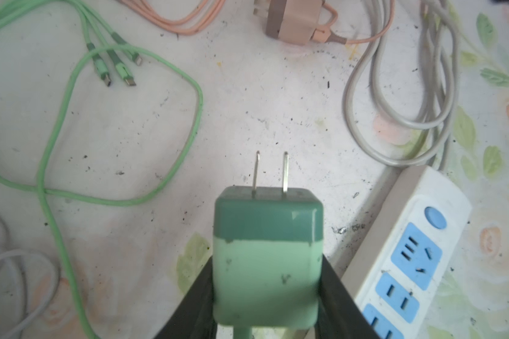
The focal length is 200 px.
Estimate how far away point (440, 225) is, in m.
0.166
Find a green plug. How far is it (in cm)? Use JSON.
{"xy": [268, 220], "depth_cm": 7.1}
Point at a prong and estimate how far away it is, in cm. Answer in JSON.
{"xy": [286, 162], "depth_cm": 12.5}
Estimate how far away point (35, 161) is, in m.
0.163
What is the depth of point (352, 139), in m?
0.206
